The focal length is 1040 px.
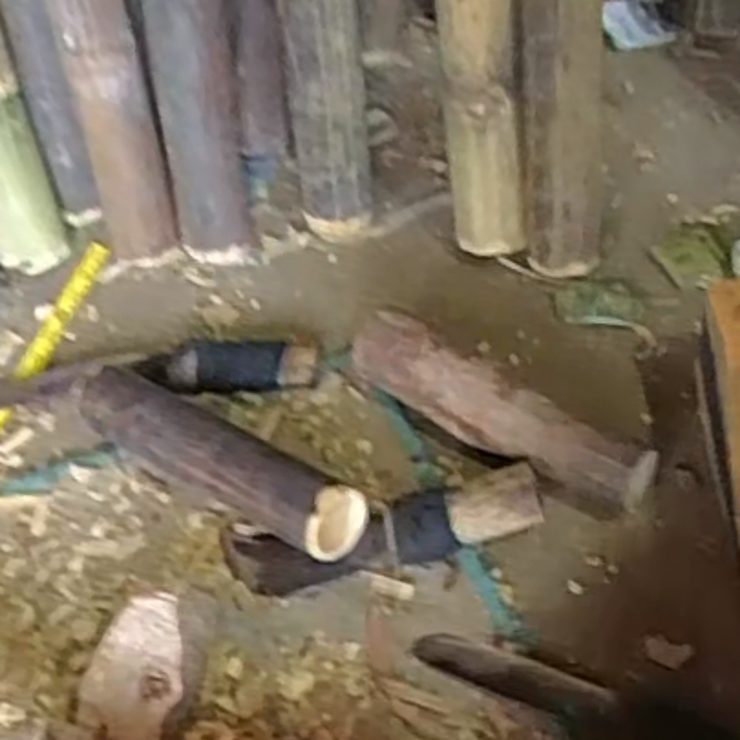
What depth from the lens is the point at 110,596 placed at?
30.28 inches

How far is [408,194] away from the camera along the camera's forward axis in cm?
98.1

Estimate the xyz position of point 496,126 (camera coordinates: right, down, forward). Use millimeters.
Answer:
(102, -194, 831)

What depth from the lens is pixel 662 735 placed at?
0.64 metres

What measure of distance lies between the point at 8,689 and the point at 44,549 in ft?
0.37

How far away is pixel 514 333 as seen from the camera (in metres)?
0.87

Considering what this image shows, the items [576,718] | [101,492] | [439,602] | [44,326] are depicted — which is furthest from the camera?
[44,326]

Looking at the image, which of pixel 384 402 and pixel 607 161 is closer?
pixel 384 402

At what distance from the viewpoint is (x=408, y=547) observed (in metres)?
0.72

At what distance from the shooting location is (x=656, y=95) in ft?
3.36

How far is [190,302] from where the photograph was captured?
95.8cm

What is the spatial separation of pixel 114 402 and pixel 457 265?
1.055 feet

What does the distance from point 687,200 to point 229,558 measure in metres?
0.51

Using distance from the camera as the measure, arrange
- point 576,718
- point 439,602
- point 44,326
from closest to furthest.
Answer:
point 576,718, point 439,602, point 44,326

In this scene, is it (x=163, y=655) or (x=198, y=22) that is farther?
(x=198, y=22)

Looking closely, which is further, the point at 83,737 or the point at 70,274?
the point at 70,274

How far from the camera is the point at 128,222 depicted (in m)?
0.95

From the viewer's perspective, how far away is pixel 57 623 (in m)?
0.76

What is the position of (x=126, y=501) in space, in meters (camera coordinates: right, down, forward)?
(-0.187, 0.103, 0.823)

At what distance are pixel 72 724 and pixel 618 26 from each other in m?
0.87

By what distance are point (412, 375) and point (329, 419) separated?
0.284 feet

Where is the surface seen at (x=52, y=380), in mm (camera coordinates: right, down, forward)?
(-268, 10, 914)

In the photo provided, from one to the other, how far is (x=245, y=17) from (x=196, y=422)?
0.39 meters
